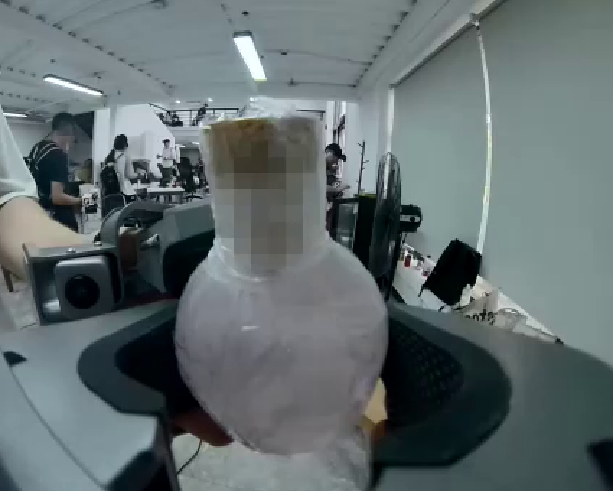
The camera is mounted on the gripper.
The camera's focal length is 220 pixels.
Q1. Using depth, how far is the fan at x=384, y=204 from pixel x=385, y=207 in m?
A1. About 0.02 meters.

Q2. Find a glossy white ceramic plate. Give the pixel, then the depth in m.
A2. Not in frame.

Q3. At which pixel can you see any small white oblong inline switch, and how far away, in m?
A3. No small white oblong inline switch visible.

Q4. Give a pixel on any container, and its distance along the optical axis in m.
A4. x=280, y=341, 0.08 meters

